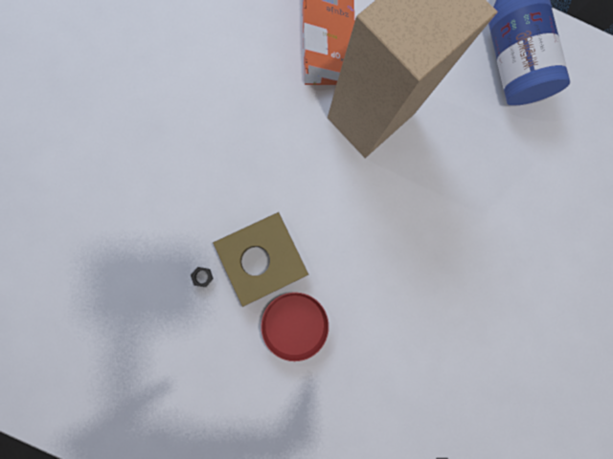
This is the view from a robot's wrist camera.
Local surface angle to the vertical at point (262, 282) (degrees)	90
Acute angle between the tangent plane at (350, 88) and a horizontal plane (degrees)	90
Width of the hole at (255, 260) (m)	0.03
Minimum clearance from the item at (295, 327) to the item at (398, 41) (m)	0.16
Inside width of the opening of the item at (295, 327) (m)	0.06
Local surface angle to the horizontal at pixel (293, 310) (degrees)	0
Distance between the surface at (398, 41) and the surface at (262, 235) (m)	0.21
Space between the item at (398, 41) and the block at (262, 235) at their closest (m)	0.11
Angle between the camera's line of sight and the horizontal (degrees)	82
